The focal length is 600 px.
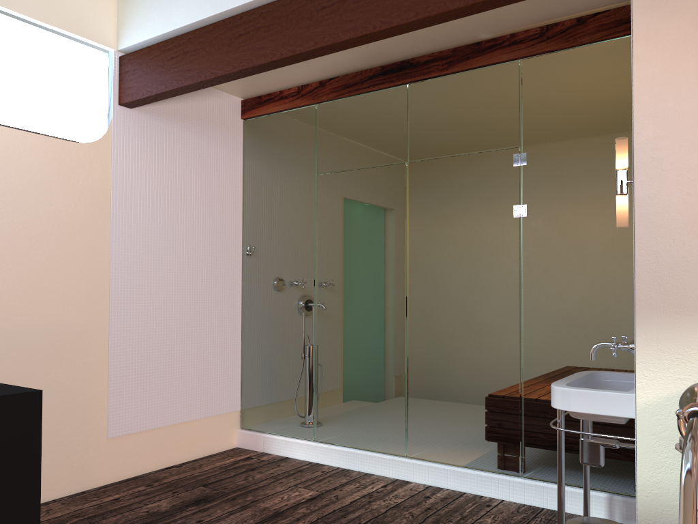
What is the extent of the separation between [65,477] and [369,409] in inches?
69.1

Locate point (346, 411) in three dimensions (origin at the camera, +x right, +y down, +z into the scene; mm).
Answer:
(-15, 798, 3842)

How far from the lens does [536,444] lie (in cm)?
317

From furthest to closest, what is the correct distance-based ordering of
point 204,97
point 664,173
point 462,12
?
point 204,97
point 462,12
point 664,173

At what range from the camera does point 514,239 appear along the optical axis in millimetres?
3234

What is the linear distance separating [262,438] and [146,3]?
2.83m

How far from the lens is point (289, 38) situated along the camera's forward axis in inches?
112

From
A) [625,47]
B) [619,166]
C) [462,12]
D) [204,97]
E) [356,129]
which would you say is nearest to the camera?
[619,166]

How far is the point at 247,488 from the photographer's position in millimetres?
3435

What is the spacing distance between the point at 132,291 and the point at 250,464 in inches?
52.5

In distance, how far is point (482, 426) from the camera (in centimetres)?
334

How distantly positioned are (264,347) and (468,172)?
1.85 meters

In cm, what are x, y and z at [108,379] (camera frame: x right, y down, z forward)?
(-138, 53, 347)

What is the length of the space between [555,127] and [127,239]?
8.16 feet

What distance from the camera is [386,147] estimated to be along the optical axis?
3717 millimetres

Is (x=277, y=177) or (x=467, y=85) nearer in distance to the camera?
(x=467, y=85)

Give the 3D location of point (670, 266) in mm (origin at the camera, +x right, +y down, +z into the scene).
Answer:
(1004, -62, 1888)

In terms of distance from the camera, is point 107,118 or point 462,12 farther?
point 107,118

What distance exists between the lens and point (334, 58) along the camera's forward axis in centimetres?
368

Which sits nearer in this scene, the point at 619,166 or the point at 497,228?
the point at 619,166

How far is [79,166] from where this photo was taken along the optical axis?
3340mm

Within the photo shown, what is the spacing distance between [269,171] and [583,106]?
6.91 feet

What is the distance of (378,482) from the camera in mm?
3556
